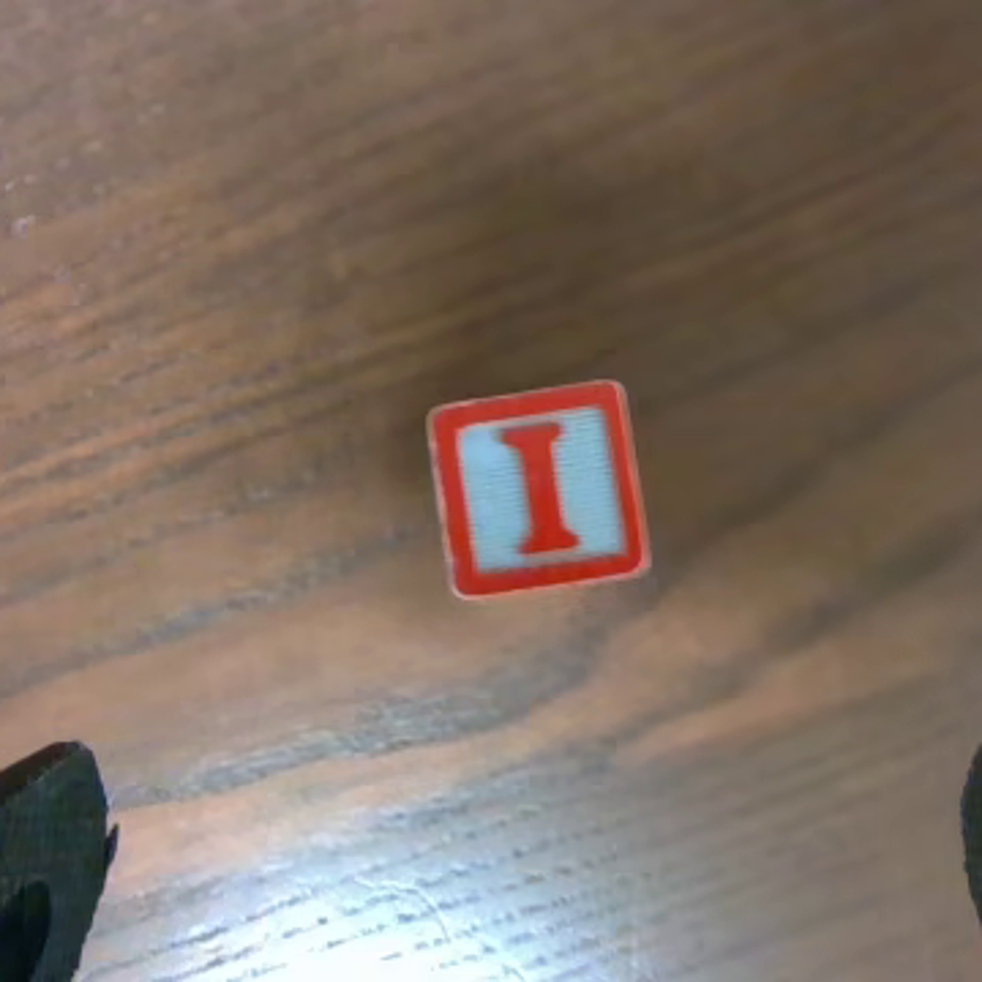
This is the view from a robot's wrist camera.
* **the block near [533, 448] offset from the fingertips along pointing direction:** 0.05 m
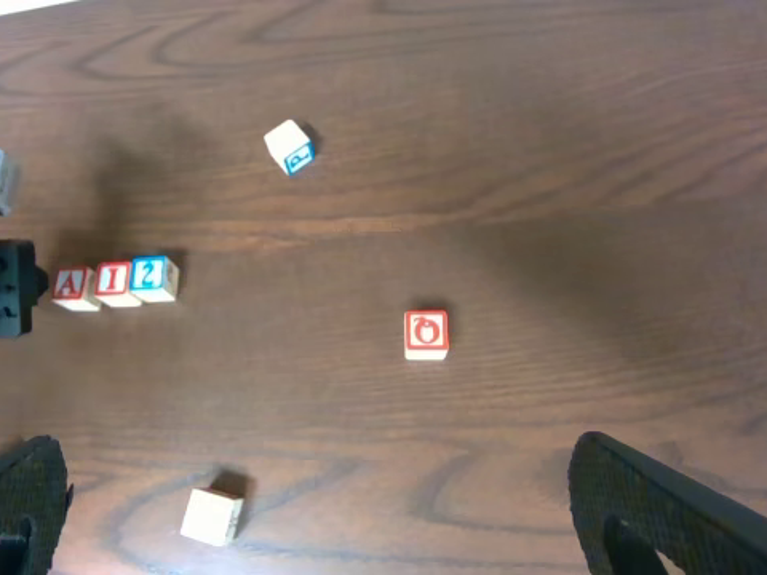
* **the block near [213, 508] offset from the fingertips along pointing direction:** 0.19 m
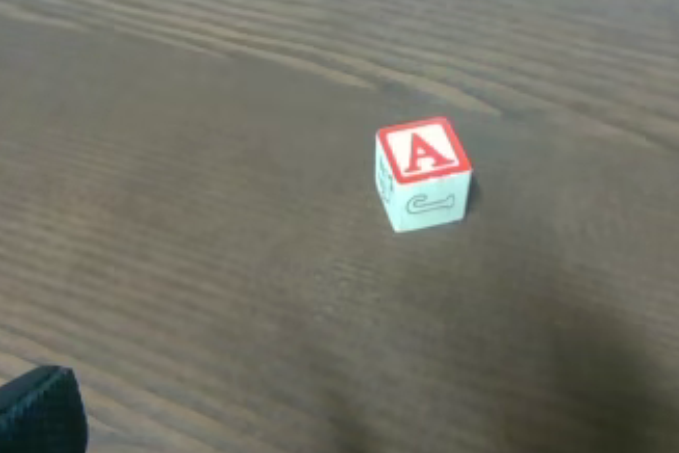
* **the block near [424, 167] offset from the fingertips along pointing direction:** 0.16 m
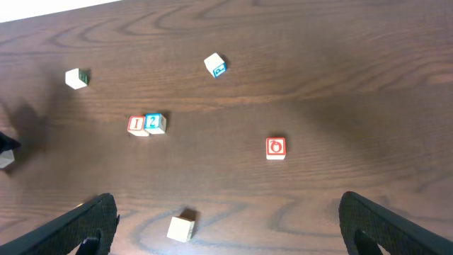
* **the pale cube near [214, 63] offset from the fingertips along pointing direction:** 0.39 m
